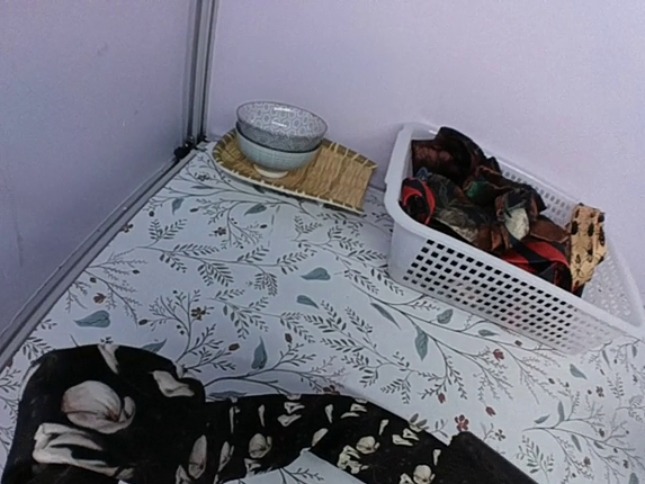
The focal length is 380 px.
**Question:** Where is the basket at (x=431, y=261) left-right relative to the gripper fingers, and how far?
[a] 144 millimeters left [b] 144 millimeters right
**Answer:** [b]

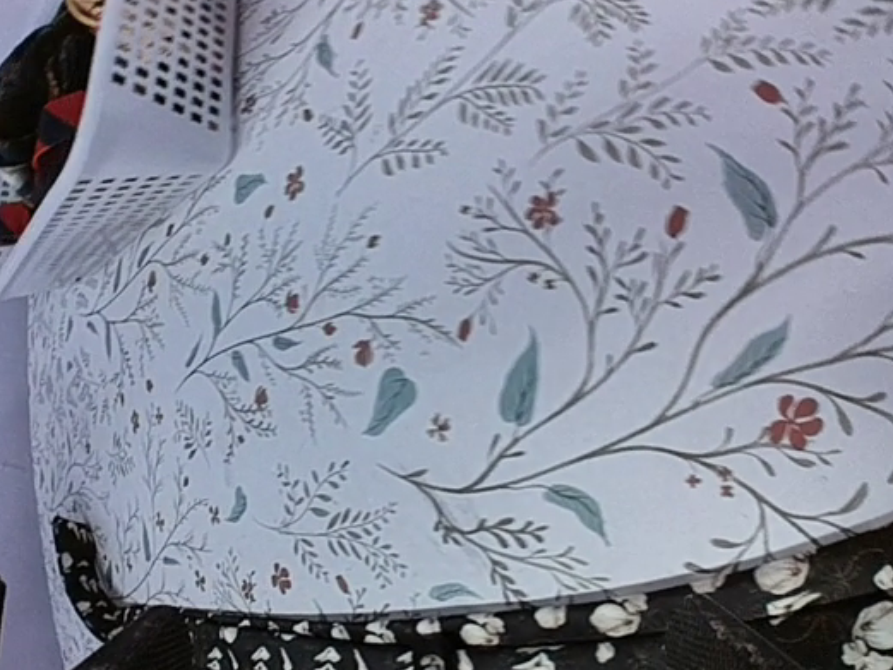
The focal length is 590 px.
**Question:** Where is the basket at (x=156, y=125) left-right relative to the gripper fingers, and how far?
[a] 135 millimeters left [b] 135 millimeters right
**Answer:** [a]

